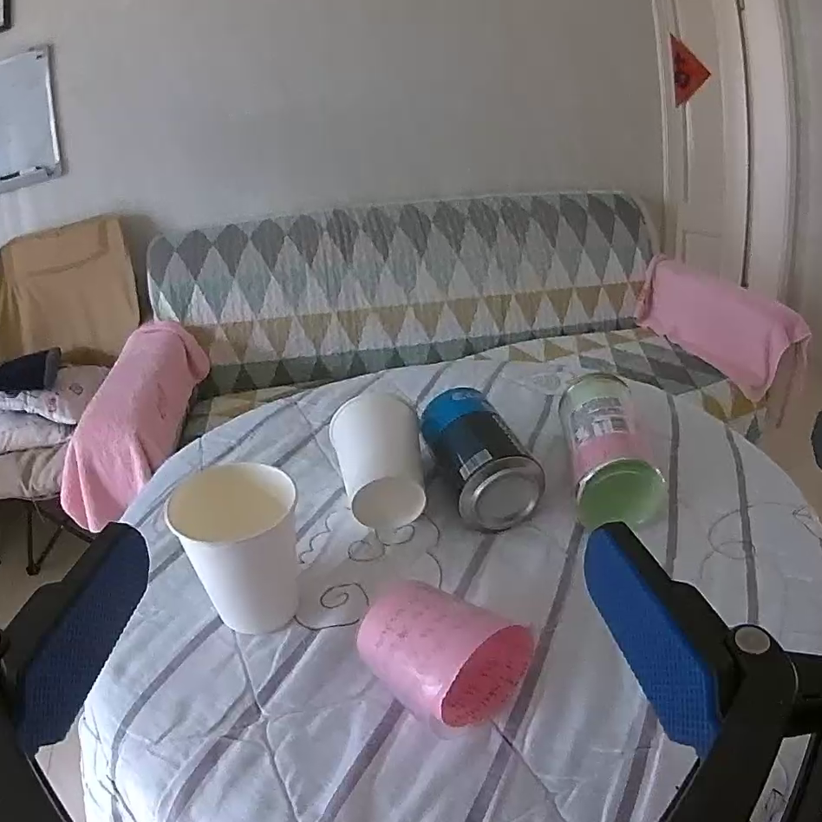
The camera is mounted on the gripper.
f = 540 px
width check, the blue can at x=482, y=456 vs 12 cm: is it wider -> No.
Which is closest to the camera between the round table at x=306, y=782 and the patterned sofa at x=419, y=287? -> The round table.
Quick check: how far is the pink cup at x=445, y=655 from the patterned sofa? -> 130.4 cm.
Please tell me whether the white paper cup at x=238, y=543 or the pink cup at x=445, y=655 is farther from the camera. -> The white paper cup.
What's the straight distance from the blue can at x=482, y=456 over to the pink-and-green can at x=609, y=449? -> 8.5 cm.
